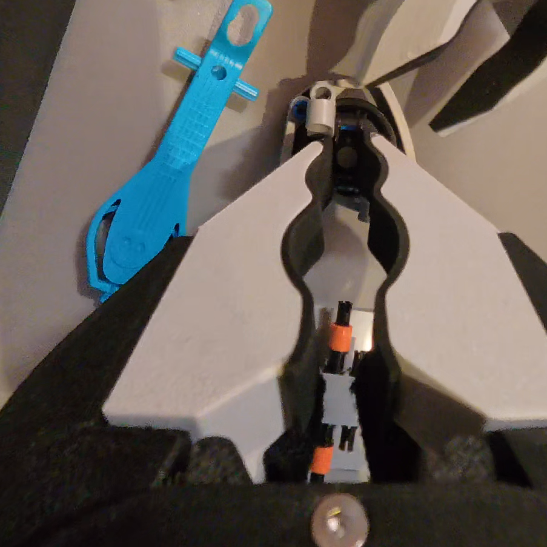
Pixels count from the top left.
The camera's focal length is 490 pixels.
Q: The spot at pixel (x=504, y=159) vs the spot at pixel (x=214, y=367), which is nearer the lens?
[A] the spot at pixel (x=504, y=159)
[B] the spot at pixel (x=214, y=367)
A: [B] the spot at pixel (x=214, y=367)
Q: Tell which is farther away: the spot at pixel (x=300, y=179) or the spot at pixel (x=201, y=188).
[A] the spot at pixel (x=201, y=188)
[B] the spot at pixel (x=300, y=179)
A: [A] the spot at pixel (x=201, y=188)
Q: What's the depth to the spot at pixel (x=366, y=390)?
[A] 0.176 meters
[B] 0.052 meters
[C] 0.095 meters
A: [A] 0.176 meters
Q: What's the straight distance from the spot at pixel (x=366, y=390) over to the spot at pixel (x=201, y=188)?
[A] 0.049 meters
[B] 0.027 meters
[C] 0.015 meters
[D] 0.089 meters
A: [D] 0.089 meters
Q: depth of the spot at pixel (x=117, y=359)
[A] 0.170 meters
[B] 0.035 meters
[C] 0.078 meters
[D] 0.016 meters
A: [C] 0.078 meters
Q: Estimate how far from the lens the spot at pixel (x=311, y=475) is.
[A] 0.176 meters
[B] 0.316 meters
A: [A] 0.176 meters
